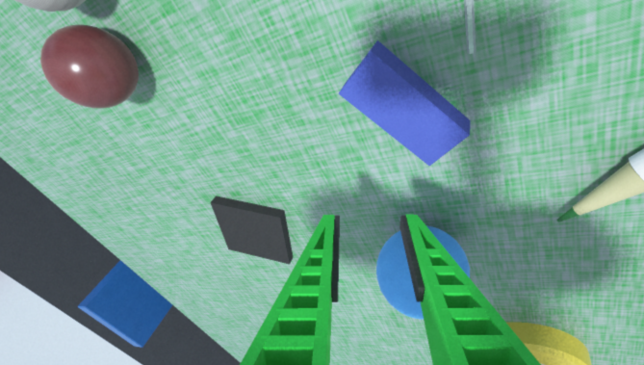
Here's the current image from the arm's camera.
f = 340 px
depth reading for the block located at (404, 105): 6 inches
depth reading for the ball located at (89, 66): 7 inches
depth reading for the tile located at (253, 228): 11 inches
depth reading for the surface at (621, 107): 5 inches
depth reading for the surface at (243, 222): 11 inches
